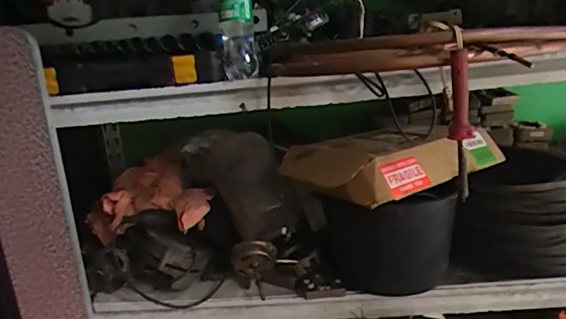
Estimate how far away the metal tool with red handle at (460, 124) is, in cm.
56.0
